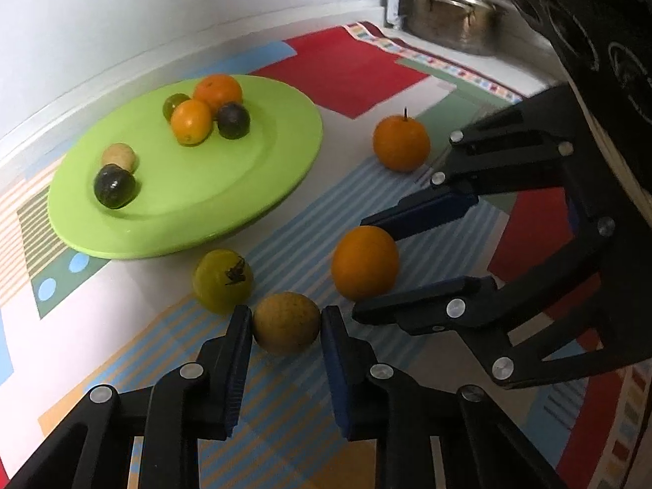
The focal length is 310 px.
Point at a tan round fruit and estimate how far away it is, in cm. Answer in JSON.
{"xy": [286, 330], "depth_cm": 10.8}
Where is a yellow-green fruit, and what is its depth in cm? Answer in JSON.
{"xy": [223, 281], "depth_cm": 12.6}
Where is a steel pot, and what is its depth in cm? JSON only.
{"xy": [454, 19], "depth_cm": 35.6}
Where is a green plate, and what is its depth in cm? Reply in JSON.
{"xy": [240, 188], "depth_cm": 17.9}
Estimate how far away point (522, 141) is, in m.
0.10
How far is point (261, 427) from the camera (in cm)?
10.7
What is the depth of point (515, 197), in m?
0.18
